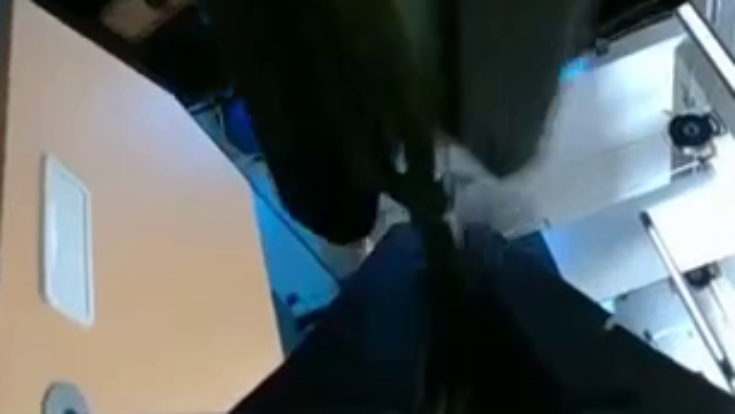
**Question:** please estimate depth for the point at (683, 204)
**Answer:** 558 cm

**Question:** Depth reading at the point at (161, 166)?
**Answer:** 122 cm

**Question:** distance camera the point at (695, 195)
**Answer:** 556 cm

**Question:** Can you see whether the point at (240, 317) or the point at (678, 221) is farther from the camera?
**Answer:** the point at (678, 221)

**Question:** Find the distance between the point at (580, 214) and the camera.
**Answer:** 572 cm

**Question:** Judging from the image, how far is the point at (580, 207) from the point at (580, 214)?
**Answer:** 5 cm

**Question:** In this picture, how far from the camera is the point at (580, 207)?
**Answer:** 571 cm

